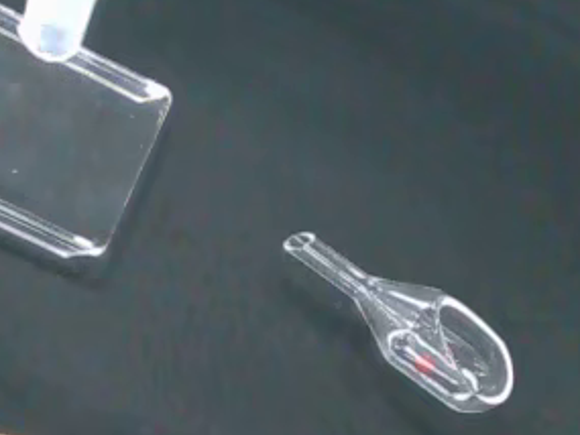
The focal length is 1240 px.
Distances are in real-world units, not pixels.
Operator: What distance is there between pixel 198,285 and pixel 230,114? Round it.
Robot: 9 centimetres.
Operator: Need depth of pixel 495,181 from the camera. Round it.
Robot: 58 centimetres.
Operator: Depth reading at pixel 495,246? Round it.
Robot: 56 centimetres.
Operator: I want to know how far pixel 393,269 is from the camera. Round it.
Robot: 52 centimetres.
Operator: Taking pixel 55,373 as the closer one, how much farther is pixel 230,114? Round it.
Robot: 11 centimetres.
